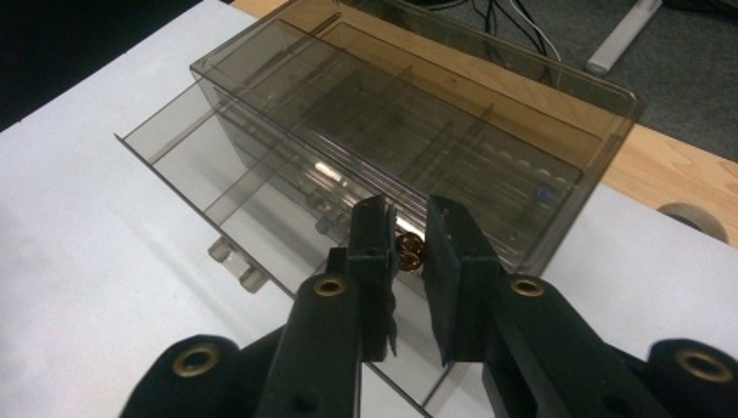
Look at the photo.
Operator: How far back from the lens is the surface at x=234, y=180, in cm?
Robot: 32.4
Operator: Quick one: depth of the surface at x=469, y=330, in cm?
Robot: 7.9
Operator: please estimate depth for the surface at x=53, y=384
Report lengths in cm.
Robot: 25.0
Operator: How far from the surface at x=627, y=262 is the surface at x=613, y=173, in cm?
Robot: 9.5
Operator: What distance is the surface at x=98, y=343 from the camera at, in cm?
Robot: 26.1
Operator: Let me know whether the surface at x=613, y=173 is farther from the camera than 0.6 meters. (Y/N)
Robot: N
